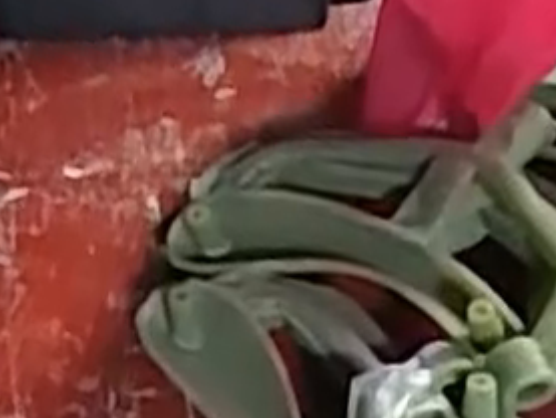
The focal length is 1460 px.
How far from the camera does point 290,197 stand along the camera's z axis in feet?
0.683

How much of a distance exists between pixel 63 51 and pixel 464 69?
8.0 cm

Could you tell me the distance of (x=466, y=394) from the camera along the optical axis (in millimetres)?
176

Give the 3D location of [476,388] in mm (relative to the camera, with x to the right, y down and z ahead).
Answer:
(23, 21, 176)

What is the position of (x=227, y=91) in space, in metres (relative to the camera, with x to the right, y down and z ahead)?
(-0.008, -0.020, 0.244)

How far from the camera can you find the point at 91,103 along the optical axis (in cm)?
24.3

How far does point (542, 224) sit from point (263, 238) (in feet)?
0.132

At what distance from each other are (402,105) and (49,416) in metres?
0.073

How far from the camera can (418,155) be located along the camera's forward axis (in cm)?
20.4

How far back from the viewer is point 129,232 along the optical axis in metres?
0.217

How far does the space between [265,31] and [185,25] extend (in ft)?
0.047

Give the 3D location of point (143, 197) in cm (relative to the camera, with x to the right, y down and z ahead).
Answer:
(-2.1, -0.2, 22.4)

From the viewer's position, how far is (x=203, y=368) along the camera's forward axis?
0.193m

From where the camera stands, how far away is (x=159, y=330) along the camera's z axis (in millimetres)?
196

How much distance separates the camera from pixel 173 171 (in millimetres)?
228

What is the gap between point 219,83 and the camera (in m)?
0.248

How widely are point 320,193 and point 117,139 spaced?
4.3cm

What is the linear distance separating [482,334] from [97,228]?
6.5 cm
